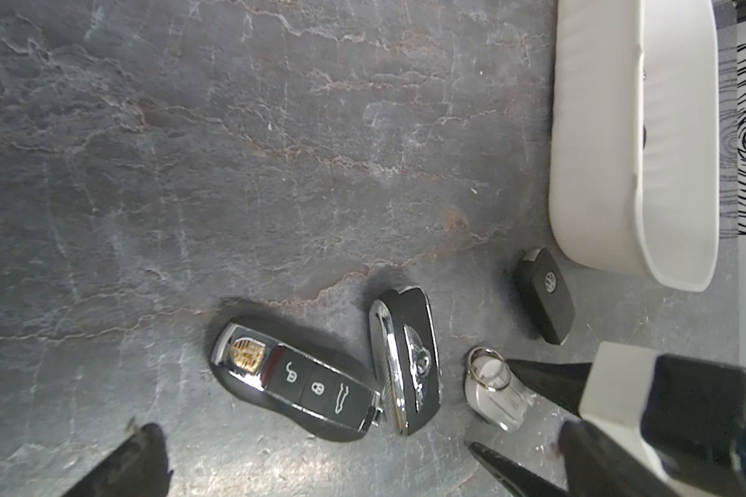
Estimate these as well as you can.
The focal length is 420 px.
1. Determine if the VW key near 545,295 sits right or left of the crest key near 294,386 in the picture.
Right.
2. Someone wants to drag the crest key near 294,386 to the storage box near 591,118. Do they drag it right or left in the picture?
Right.
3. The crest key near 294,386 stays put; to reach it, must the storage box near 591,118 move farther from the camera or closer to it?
Closer.
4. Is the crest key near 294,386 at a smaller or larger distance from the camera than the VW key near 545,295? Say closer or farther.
Closer.
